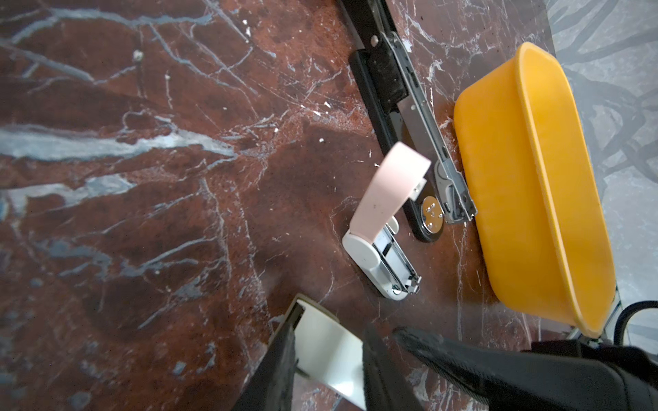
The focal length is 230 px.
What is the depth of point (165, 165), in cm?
10.6
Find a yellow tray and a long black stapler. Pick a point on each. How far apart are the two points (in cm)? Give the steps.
Yellow tray: pixel (545, 241), depth ≈ 18.2 cm
Long black stapler: pixel (398, 107), depth ≈ 17.1 cm
Offset in the image plane ≈ 15.2 cm
Depth offset = 18.2 − 17.1 = 1.1 cm
Total distance = √(offset in the image plane² + depth offset²) = √(15.2² + 1.1²) = 15.2 cm
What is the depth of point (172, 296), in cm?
10.0
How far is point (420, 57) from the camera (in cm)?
23.0
